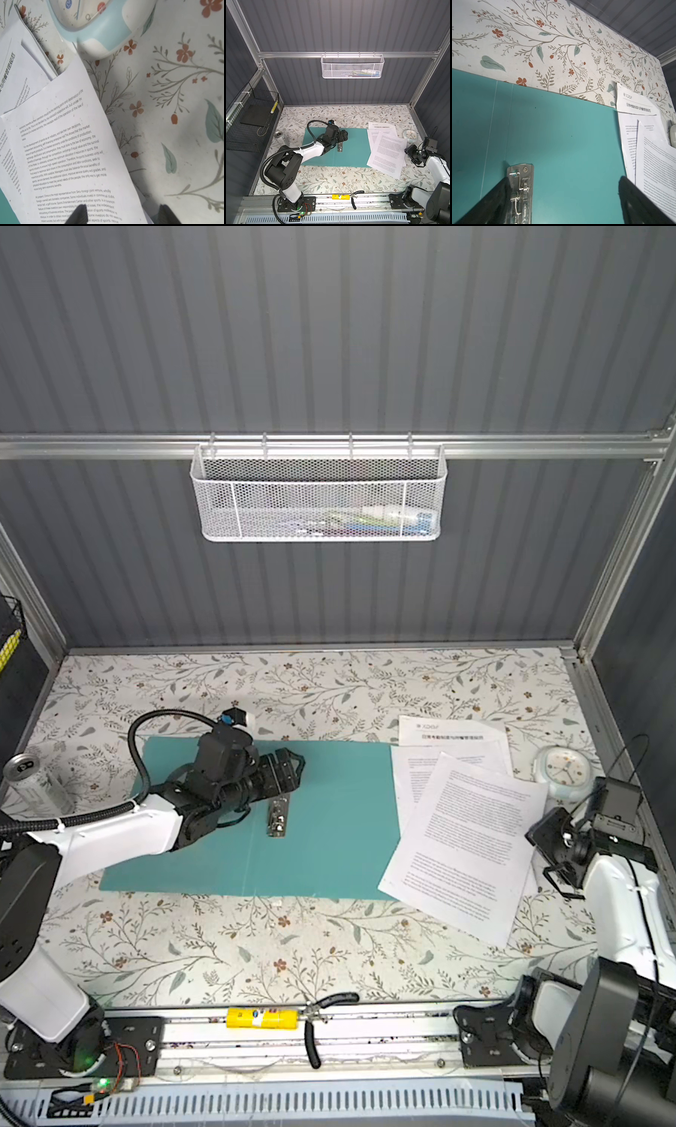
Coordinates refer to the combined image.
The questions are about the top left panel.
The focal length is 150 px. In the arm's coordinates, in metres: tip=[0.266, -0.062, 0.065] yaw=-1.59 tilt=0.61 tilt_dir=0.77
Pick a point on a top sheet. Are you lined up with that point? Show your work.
Top sheet: pixel (74, 158)
Going straight down, the gripper lands at: (147, 180)
Gap right in the picture ≈ -0.089 m
Gap up in the picture ≈ 0.011 m
Picture right, in the arm's axes = (cos(yaw), sin(yaw)) = (cos(-1.59), sin(-1.59)) = (-0.019, -1.000)
Picture up, in the arm's axes = (-sin(yaw), cos(yaw)) = (1.000, -0.019)
Move = gap right · picture right + gap up · picture up = -0.089 · (-0.019, -1.000) + 0.011 · (1.000, -0.019) = (0.013, 0.089) m
Goal = tip + move = (0.266, -0.062) + (0.013, 0.089) = (0.279, 0.027) m
Distance to move = √(0.013² + 0.089²) = 0.090 m
Lined up (within 0.02 m)? 0.090 ≥ 0.02, so no
